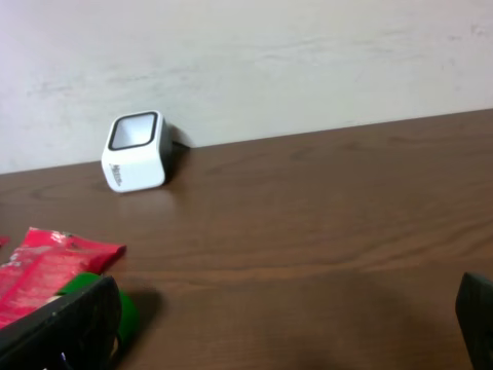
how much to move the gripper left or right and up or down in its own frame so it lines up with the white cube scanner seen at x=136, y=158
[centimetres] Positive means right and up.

(-21.8, -9.6)

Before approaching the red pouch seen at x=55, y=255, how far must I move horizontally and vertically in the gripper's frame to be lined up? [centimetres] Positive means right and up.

(-23.7, -13.8)

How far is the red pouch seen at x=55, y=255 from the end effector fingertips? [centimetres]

34.3

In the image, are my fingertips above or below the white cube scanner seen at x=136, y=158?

below

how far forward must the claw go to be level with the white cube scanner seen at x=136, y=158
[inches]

15.0

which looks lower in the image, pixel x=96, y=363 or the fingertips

pixel x=96, y=363

